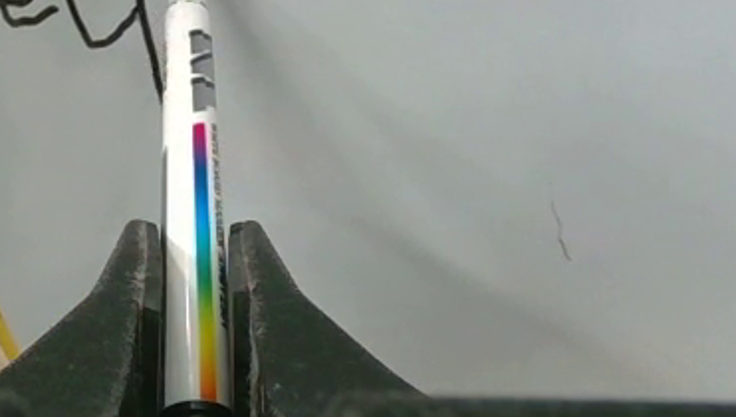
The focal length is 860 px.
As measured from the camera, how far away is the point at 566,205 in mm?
227

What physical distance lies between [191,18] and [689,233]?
13.2 centimetres

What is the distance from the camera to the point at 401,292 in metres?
0.252

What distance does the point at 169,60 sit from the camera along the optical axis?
17.1 centimetres

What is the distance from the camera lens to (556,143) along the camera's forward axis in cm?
21.8

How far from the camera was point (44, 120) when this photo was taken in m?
0.240

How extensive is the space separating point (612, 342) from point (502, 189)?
0.182ft

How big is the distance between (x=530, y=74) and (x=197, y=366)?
0.121 meters

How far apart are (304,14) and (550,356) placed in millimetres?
119

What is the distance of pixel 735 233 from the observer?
0.225 meters

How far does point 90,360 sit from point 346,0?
5.47 inches

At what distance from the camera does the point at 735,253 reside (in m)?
0.228

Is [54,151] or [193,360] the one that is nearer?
[193,360]

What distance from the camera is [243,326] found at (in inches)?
4.00

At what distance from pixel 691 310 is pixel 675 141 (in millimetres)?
50

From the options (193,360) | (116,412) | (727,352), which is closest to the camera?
(116,412)

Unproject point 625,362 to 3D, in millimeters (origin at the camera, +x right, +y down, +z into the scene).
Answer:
(68, 41, 253)

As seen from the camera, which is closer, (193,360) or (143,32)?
(193,360)

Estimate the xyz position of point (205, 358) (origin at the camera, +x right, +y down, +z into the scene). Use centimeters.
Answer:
(-2.3, 2.1, 12.0)

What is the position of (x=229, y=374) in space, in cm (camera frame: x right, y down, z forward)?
(-2.0, 2.3, 12.2)

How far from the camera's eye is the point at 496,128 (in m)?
0.218

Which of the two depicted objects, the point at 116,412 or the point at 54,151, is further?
the point at 54,151

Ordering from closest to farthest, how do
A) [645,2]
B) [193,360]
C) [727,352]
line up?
[193,360] → [645,2] → [727,352]
